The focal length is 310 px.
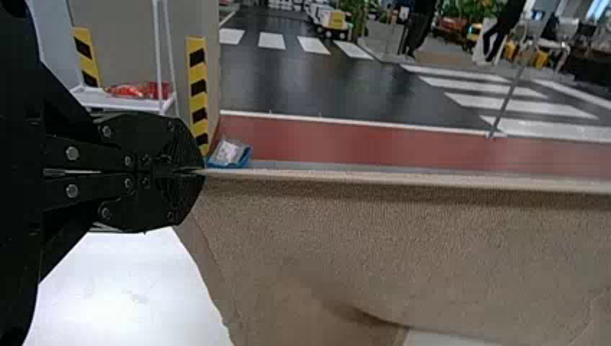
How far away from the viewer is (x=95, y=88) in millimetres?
1809

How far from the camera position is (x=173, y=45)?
6.023 ft

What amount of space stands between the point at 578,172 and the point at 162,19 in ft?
11.622

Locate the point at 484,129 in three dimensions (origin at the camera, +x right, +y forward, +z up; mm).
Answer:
(2055, 3556, 492)

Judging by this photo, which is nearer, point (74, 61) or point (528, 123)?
point (74, 61)

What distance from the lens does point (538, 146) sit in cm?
325.3

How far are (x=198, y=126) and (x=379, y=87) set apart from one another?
3259 mm

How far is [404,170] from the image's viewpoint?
8.056ft

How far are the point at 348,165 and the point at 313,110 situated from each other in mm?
1186

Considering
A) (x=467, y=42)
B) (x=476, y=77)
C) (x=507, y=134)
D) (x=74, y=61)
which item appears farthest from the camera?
(x=467, y=42)

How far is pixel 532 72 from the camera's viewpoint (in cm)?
722.3

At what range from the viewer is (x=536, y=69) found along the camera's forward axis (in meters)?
7.418

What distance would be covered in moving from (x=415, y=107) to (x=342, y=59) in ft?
8.822

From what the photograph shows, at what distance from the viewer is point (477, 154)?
9.478 feet

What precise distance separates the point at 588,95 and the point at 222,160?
700.4 cm

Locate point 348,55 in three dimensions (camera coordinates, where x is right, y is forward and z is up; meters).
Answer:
(0.900, 6.627, 2.477)

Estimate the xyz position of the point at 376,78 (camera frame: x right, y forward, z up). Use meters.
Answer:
(1.168, 5.121, 1.534)

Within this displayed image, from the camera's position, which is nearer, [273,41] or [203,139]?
[203,139]

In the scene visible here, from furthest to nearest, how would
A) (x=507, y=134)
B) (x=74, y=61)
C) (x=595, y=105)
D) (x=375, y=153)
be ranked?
(x=595, y=105) → (x=507, y=134) → (x=375, y=153) → (x=74, y=61)

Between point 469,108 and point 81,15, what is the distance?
4.233m

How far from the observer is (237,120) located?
9.675 ft

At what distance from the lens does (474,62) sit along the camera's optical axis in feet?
22.768

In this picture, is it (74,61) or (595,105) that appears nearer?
(74,61)
